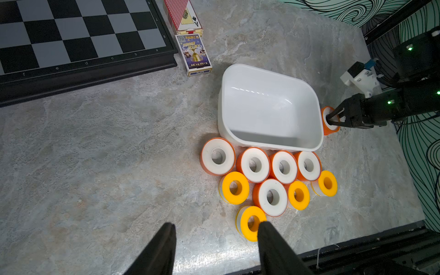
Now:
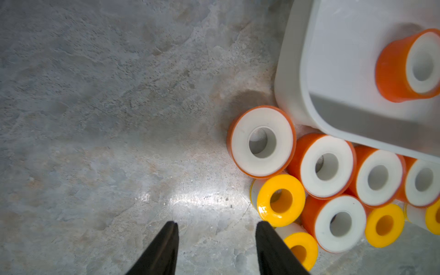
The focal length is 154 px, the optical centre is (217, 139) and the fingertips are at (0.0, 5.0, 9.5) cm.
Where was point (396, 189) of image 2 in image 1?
[296, 172]
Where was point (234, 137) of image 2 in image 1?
[203, 155]
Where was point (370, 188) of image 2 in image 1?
[282, 173]
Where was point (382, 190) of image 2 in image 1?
[289, 173]
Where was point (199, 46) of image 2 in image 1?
[179, 115]
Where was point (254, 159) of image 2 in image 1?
[216, 165]
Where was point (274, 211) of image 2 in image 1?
[233, 194]
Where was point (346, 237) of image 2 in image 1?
[279, 205]
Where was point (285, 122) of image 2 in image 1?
[228, 145]
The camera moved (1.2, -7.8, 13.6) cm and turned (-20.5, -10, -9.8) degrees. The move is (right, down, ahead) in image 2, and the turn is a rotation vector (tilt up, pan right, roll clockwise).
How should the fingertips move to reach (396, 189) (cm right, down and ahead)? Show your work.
Same point in image 1: (296, 172)
Lens distortion: small
With the camera's turn undone = (296, 172) rotated by (20.5, 10, 9.8) degrees = (328, 133)
Shift in x = 328 - 396 = -68 px
Pixels from centre = 328 - 217 = 111 px
Depth = (focal length × move right - pixels from centre × move ahead) / shift = (154 × 1.2 - 111 × 13.6) / (-68) = (184.8 - 1509.6) / (-68) = -1324.8 / (-68) = 19.5 cm
Right of the camera ≈ 22.7 cm
Down from the camera ≈ 5.8 cm
Offset = (right, down, depth) - fingertips = (22.7, 5.8, 19.5) - (0.0, 5.0, 9.5) = (22.7, 0.8, 10.0) cm
Between the fingers? no
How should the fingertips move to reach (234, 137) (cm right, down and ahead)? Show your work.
Same point in image 1: (203, 155)
Lens distortion: small, but non-square pixels can throw off triangulation
Depth ≈ 15.9 cm
Right of the camera = (x - centre x) × depth / focal length = (234 - 217) × 15.9 / 154 = 1.8 cm
Down from the camera = (y - centre y) × depth / focal length = (137 - 139) × 15.9 / 154 = -0.2 cm
Offset = (right, down, depth) - fingertips = (1.8, -0.2, 15.9) - (0.0, 5.0, 9.5) = (1.8, -5.2, 6.4) cm
Between the fingers? no
